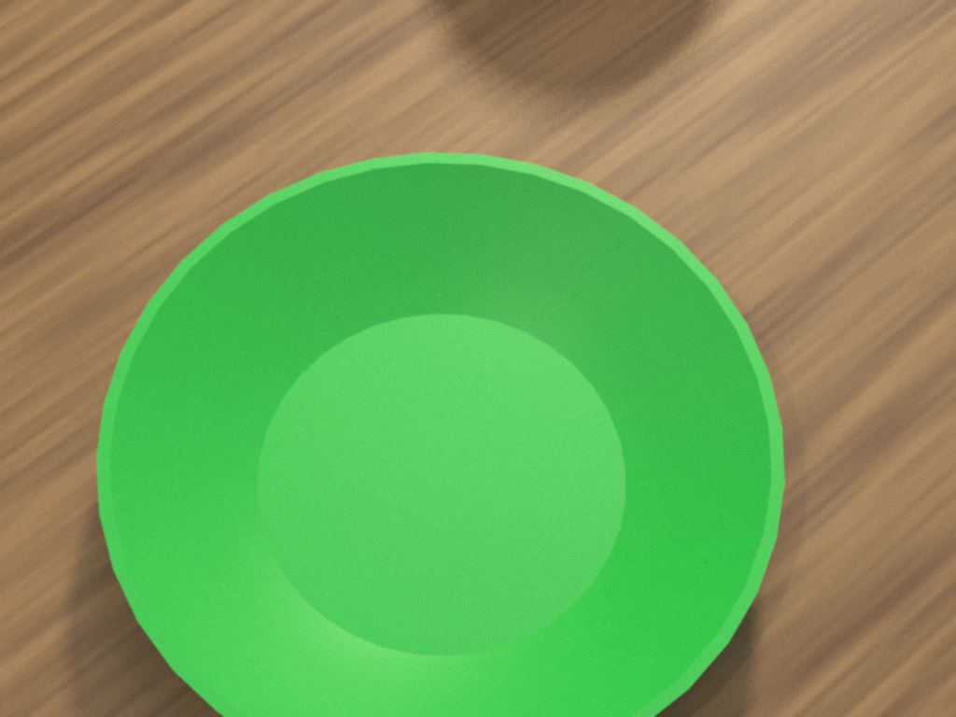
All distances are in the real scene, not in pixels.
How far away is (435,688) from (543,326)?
0.096 m

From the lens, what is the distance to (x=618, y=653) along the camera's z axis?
15.70 inches

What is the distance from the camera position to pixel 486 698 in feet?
1.303

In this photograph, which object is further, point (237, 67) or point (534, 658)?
point (237, 67)

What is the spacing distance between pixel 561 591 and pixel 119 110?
17.8 cm

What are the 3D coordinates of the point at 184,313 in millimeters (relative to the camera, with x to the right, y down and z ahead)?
(-70, -11, 427)

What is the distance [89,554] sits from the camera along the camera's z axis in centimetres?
42.2

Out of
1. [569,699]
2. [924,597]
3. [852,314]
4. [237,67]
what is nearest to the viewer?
[569,699]

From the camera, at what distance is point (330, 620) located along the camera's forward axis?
0.412 metres

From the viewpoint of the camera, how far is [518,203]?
0.443m

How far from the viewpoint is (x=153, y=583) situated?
396 mm

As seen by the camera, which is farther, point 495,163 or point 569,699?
point 495,163

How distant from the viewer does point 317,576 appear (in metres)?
0.416

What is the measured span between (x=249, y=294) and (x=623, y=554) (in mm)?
110

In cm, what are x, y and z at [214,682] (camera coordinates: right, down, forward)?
(-5.7, 7.0, 38.5)

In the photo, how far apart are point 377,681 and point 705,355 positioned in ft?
0.358

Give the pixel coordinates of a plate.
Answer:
[440,452]

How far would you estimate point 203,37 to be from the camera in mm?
488
